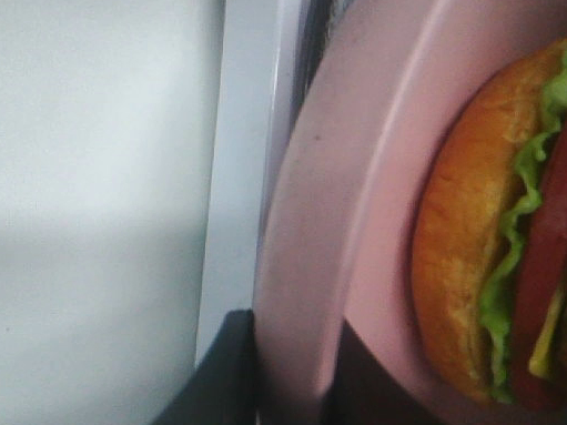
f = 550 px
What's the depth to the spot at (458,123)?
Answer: 15.4 centimetres
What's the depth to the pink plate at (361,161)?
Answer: 8.1 centimetres
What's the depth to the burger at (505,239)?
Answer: 14.4 centimetres
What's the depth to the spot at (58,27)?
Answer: 15.9 centimetres
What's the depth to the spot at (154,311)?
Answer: 19.0 centimetres
